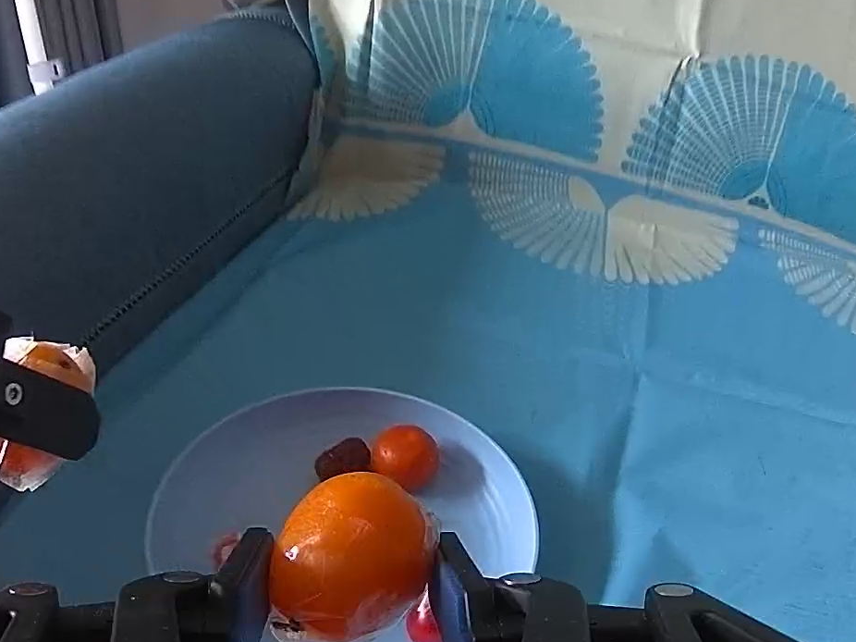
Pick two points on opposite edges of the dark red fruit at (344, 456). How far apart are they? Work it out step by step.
True span ≈ 3.1 cm
Endpoints: (314, 464), (370, 451)
Span in pixels = √((370 - 314)² + (464 - 451)²) = 57 px
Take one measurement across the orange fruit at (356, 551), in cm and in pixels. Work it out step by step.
True span ≈ 3.3 cm
Endpoints: (294, 620), (408, 495)
Span in pixels = √((408 - 294)² + (620 - 495)²) = 169 px
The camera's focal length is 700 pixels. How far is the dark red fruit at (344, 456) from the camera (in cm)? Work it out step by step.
Distance from the camera = focal length · true span / span in pixels = 700 · 3.1 / 57 = 38.1 cm
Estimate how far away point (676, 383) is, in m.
0.437
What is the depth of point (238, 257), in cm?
57.1
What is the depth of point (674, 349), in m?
0.465
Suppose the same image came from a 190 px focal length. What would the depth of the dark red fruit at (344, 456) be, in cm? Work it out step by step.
Distance from the camera = focal length · true span / span in pixels = 190 · 3.1 / 57 = 10.3 cm
